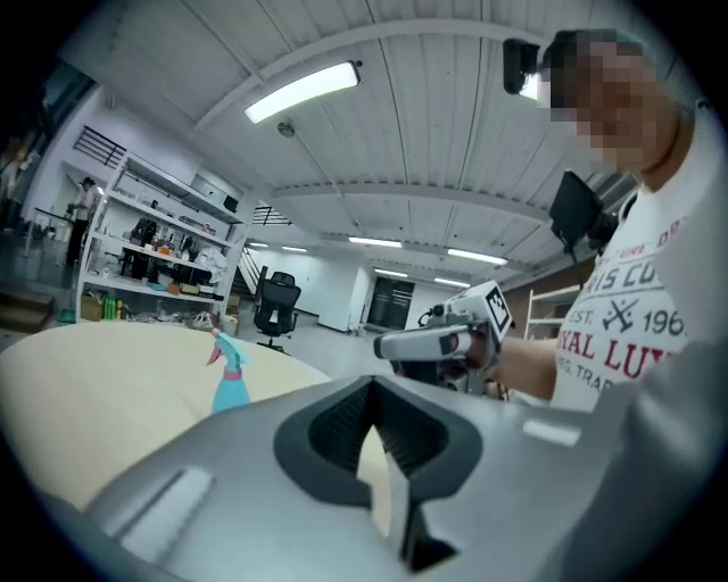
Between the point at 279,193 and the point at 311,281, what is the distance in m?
3.005

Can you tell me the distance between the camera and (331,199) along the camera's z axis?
296.7 cm

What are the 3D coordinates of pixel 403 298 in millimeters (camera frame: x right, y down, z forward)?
(1081, 208, 5172)

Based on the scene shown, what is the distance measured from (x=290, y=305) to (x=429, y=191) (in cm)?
242.1

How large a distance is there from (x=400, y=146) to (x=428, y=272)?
12.745 ft

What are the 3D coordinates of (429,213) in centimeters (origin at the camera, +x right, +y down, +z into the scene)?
(107.0, -137.1, 274.2)

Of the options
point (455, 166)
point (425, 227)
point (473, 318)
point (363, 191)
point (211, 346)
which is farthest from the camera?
point (425, 227)

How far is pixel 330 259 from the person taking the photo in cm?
528.5

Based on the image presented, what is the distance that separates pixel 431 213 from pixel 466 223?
2.206ft

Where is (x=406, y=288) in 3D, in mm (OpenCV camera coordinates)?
(1188, -106, 5178)

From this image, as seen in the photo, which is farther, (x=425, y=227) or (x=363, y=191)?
(x=425, y=227)

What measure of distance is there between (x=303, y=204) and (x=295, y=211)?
0.466 metres

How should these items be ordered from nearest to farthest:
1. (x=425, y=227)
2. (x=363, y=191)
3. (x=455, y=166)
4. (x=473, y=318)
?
(x=473, y=318), (x=455, y=166), (x=363, y=191), (x=425, y=227)

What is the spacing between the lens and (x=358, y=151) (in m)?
1.789

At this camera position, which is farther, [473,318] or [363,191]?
[363,191]

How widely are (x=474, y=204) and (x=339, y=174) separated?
1983mm

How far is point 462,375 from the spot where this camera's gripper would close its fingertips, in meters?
0.131

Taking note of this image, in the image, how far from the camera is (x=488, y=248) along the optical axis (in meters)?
3.274

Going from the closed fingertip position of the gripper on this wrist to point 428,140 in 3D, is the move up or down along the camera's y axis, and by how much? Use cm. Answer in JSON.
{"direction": "up", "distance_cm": 166.1}

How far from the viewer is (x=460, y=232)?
3.043m

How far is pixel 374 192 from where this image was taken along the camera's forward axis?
2306 millimetres

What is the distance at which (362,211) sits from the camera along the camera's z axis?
3234mm

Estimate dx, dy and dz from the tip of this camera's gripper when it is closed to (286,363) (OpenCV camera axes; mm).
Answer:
(-343, 241, 524)

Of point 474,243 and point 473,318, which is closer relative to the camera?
point 473,318

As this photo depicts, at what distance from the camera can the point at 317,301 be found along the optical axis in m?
5.382

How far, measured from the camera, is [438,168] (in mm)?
1766

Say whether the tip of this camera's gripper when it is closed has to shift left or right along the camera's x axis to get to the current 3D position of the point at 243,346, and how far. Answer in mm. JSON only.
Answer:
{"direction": "left", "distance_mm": 558}
